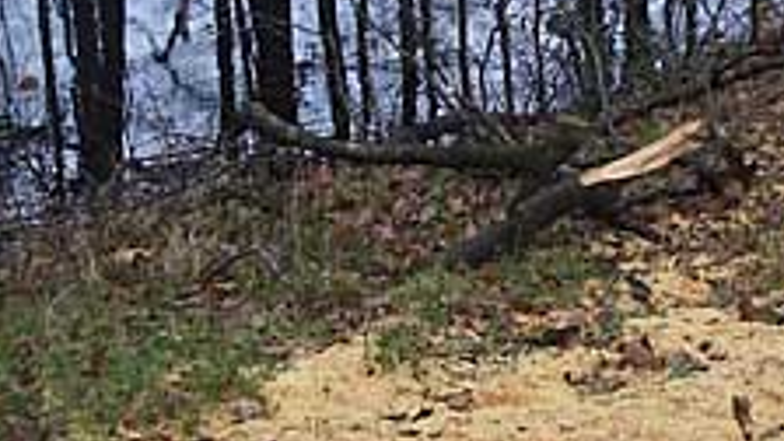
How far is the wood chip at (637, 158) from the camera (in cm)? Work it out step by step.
Opposite edges: (582, 188), (707, 129)
True size ≈ 41.0 cm
Size in pixels = sqrt((707 - 582)^2 + (188 - 129)^2) = 138 px
Focal length ≈ 1910 px
Depth = focal length * true size / size in pixels = 1910 * 41.0 / 138 = 567.5 cm
